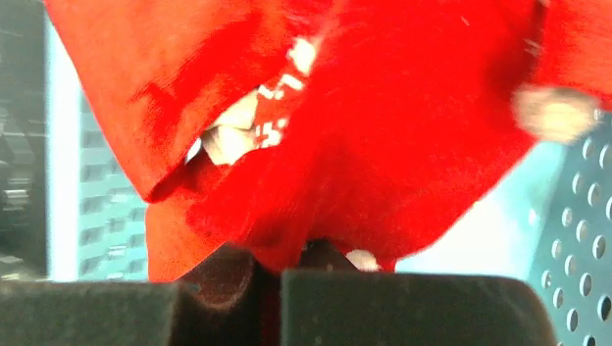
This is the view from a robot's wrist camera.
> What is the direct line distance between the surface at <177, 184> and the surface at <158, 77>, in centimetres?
3 cm or so.
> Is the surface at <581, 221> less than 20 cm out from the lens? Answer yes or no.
yes
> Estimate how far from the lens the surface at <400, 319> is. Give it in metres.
0.03 m from the camera.
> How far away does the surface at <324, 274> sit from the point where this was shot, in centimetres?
I'd say 3 cm.
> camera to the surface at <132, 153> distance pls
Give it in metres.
0.12 m or so.
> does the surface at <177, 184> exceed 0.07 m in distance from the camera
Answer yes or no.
yes
